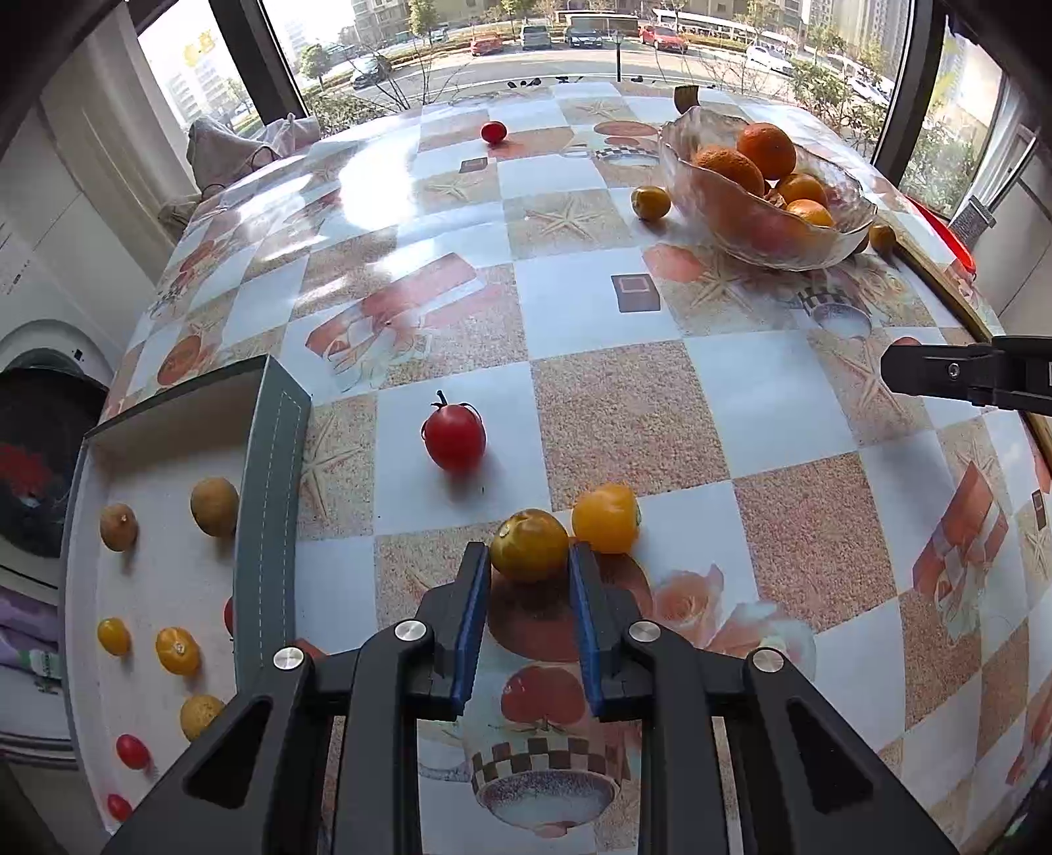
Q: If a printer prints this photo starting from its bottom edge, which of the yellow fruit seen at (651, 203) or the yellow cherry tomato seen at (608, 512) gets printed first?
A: The yellow cherry tomato.
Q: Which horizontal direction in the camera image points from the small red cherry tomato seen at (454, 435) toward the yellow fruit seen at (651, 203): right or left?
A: Right.
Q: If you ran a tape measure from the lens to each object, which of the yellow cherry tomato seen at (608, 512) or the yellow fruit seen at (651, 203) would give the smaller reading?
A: The yellow cherry tomato.
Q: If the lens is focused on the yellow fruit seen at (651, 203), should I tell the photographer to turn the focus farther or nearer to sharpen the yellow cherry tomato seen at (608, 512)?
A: Nearer.
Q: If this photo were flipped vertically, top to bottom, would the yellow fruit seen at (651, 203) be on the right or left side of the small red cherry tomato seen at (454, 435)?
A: Right.
